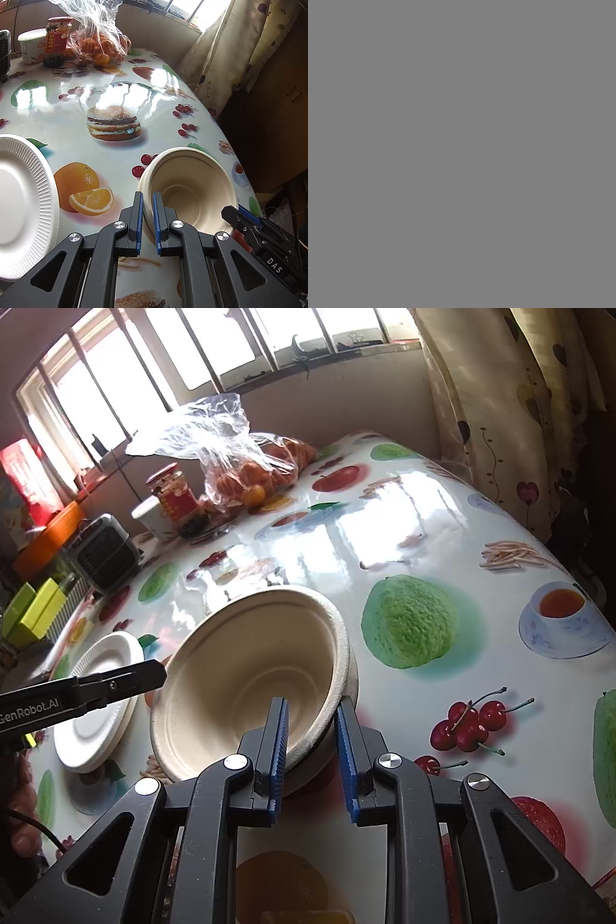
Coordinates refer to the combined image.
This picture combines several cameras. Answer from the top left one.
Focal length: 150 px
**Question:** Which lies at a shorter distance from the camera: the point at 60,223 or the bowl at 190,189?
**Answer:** the point at 60,223

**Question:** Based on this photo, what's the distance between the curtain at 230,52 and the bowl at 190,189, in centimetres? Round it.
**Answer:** 55 centimetres

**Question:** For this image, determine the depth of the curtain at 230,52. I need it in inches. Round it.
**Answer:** 16 inches

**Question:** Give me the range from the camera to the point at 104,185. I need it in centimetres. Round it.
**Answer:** 17 centimetres

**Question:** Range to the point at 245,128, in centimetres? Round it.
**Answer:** 83 centimetres

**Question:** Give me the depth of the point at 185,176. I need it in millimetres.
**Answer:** 191 millimetres

